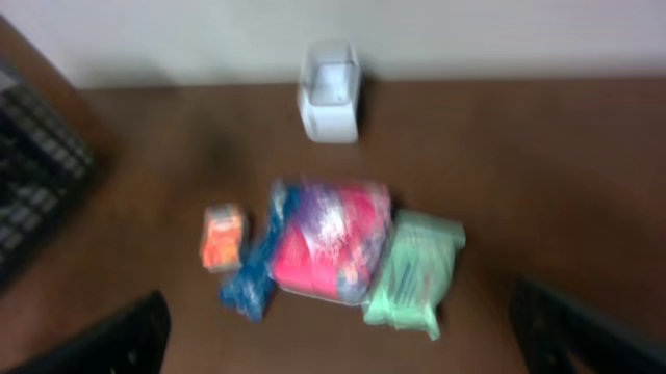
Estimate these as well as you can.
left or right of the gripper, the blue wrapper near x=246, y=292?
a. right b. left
b
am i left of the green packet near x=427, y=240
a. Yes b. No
a
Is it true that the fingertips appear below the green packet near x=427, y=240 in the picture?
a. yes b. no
a
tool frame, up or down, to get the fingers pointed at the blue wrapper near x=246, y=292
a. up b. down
b
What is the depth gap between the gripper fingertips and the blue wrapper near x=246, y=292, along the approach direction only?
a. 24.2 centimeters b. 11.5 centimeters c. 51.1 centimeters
a
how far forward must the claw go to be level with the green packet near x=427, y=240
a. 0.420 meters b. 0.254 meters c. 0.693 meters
b
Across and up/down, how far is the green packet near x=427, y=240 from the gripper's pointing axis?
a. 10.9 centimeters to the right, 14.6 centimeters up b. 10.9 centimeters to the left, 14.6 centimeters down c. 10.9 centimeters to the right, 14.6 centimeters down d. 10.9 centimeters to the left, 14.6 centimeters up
c
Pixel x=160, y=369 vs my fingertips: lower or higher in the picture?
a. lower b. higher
a
